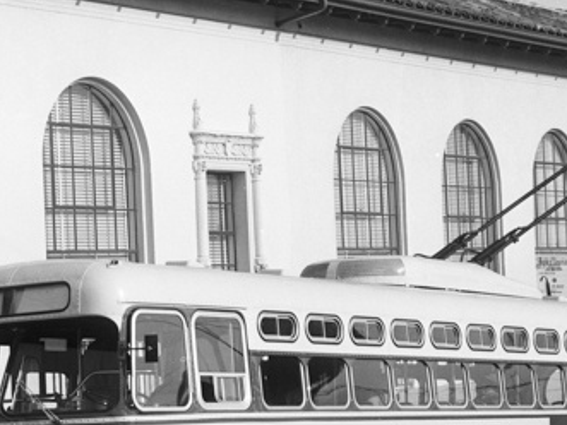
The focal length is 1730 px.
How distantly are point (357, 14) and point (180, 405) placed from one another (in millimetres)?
13587

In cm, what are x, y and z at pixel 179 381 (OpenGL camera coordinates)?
(-82, -133, -1361)

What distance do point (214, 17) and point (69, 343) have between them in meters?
11.4

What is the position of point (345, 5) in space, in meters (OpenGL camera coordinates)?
(0.88, 2.99, -25.59)

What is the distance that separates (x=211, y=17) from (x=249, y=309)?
1022cm

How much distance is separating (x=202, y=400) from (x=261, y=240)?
1087 cm

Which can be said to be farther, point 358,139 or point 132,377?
point 358,139

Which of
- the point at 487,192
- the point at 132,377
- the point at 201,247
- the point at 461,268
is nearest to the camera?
the point at 132,377

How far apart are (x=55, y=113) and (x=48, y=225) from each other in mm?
1428

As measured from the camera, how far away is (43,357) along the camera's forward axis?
1346 cm

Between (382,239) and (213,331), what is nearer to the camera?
(213,331)

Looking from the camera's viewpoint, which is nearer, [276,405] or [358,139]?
[276,405]

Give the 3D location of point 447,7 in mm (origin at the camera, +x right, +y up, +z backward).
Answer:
(2600, 3253, -28249)

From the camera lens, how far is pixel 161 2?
23.3 meters

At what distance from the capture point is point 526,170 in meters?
30.8

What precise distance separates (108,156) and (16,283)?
905cm

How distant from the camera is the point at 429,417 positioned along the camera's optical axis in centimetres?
1653

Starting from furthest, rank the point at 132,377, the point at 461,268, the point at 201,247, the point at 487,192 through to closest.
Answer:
1. the point at 487,192
2. the point at 201,247
3. the point at 461,268
4. the point at 132,377

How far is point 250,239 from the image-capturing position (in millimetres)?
24369

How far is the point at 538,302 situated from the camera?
1895cm

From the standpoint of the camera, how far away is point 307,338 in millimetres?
15171

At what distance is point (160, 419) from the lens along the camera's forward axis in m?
13.3

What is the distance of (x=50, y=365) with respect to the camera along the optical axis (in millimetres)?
13395
